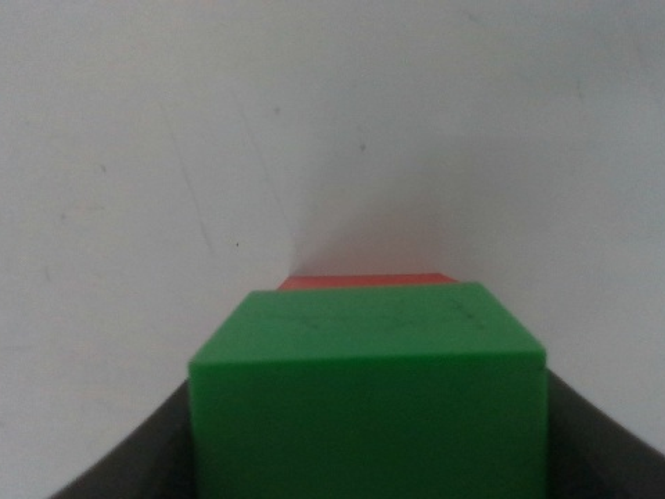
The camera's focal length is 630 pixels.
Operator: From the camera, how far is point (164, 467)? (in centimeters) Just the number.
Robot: 8.3
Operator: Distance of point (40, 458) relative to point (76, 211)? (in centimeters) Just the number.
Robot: 7.7
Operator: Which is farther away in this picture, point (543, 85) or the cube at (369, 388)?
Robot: point (543, 85)
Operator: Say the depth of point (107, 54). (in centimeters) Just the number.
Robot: 19.2
